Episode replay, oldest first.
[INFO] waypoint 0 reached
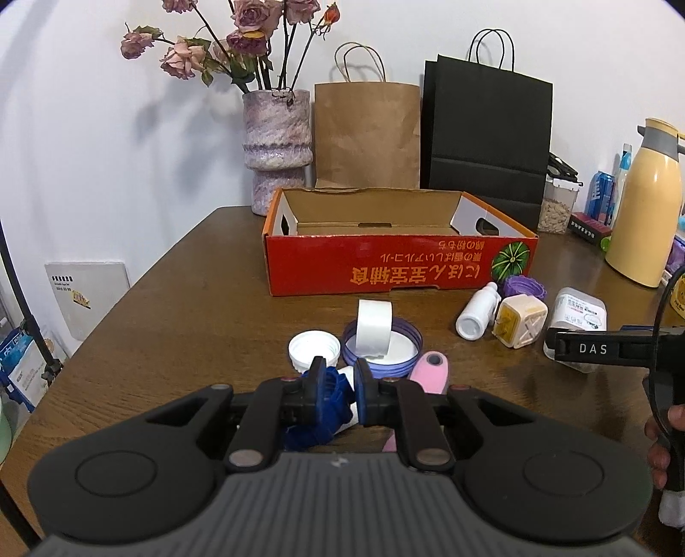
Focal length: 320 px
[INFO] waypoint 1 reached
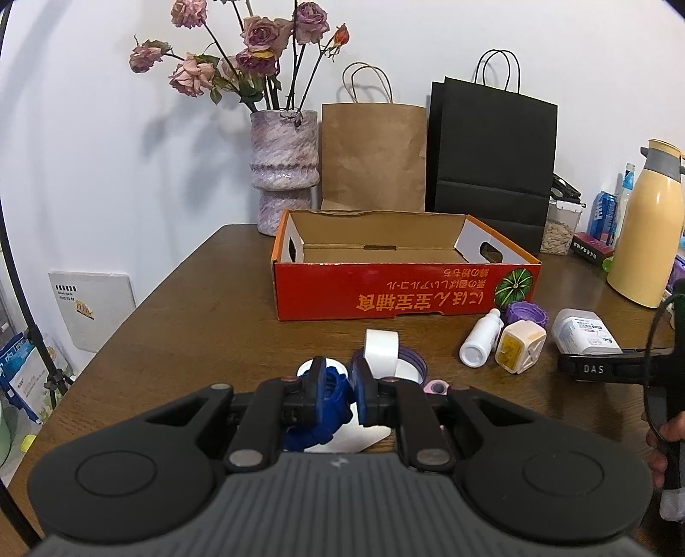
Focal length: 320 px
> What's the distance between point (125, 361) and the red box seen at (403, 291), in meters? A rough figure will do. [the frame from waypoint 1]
0.31
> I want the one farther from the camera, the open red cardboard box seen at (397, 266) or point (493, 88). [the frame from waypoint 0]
point (493, 88)
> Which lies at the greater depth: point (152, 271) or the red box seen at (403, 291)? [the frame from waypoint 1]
point (152, 271)
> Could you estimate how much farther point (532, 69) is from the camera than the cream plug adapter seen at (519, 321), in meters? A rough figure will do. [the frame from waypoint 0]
0.26
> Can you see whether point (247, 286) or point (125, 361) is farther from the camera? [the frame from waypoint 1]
point (247, 286)
